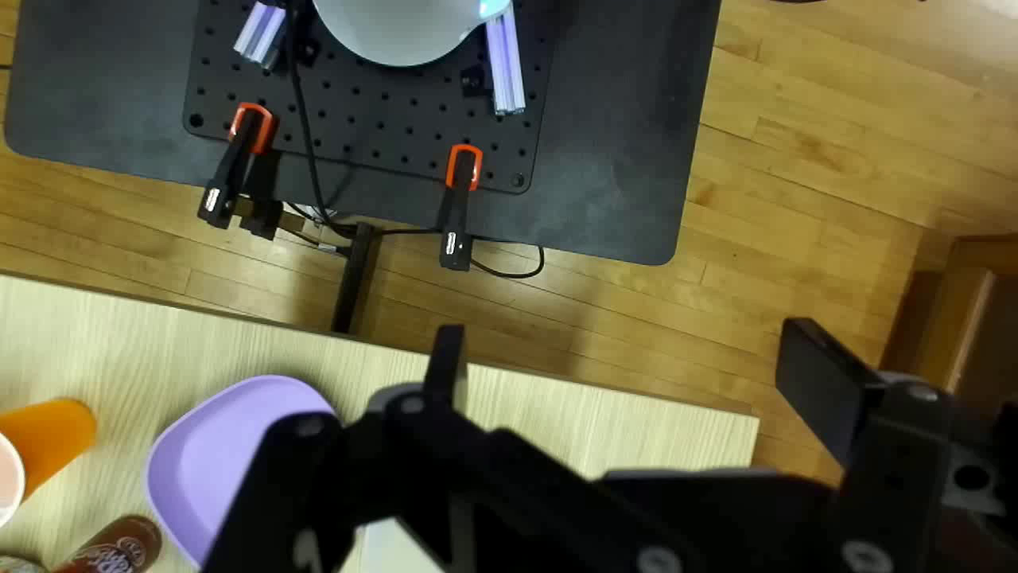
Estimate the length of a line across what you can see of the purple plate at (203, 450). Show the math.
Real span ≈ 17.3 cm
Edges: (161, 522), (288, 377)
Span in the image = √((288 - 161)² + (522 - 377)²) = 193 px
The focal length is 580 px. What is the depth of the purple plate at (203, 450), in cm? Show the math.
Depth = focal length × real span / span in the image = 580 × 17.3 / 193 = 52.0 cm
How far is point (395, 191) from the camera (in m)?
0.52
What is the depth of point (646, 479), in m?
0.10
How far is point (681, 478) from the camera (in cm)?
9.8
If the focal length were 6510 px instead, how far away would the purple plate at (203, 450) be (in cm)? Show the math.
Depth = focal length × real span / span in the image = 6510 × 17.3 / 193 = 583.5 cm
